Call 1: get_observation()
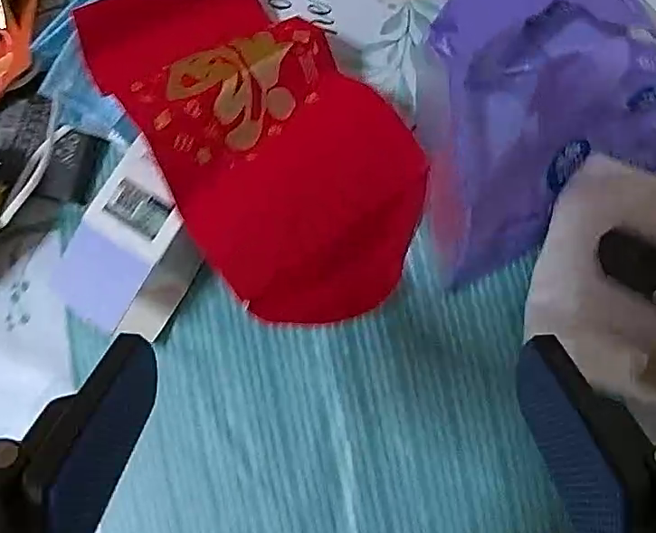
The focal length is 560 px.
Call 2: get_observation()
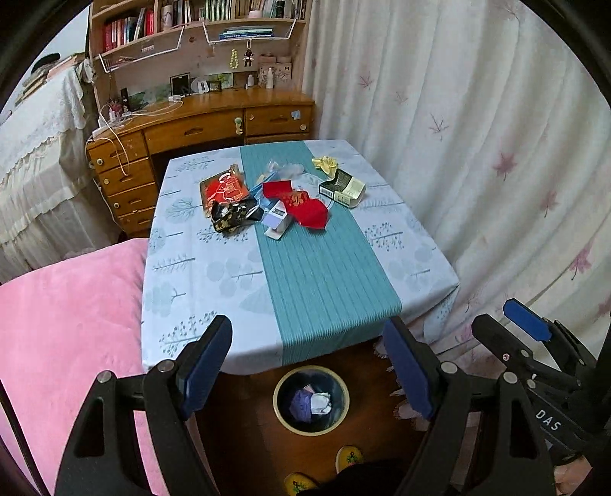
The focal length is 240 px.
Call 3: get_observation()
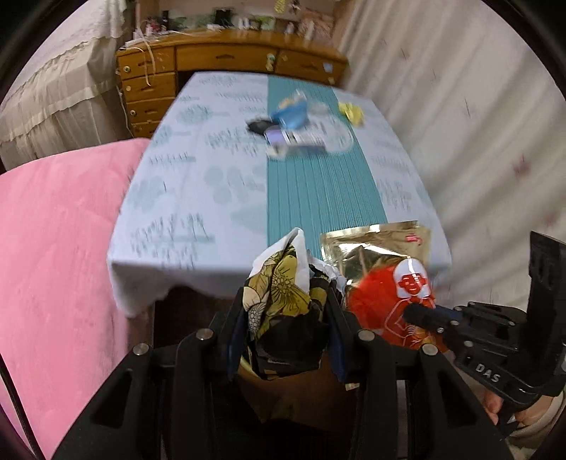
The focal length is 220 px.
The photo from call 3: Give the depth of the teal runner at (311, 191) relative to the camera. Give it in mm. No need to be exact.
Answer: 372 mm
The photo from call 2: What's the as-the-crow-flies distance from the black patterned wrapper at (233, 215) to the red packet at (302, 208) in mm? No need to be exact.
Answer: 147 mm
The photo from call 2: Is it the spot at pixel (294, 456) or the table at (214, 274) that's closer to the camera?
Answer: the table at (214, 274)
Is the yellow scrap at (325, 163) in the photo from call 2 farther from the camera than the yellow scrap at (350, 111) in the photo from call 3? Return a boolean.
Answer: true
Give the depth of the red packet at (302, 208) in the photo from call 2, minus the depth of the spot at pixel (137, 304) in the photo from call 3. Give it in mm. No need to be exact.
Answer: 165 mm
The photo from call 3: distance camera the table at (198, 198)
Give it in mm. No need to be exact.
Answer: 318 mm
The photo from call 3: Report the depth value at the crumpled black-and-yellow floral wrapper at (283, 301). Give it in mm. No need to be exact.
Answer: 89 mm
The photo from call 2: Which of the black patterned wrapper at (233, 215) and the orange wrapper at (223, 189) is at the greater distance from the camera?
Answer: the orange wrapper
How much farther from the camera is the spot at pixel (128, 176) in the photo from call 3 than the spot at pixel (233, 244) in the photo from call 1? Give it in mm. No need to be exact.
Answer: 247 mm
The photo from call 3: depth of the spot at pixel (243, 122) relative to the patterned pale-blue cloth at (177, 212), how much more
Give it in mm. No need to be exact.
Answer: 129 mm
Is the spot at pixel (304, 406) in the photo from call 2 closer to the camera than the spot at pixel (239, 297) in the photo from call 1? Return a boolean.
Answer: false
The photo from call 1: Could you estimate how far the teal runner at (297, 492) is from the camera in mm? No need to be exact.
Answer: 210 mm
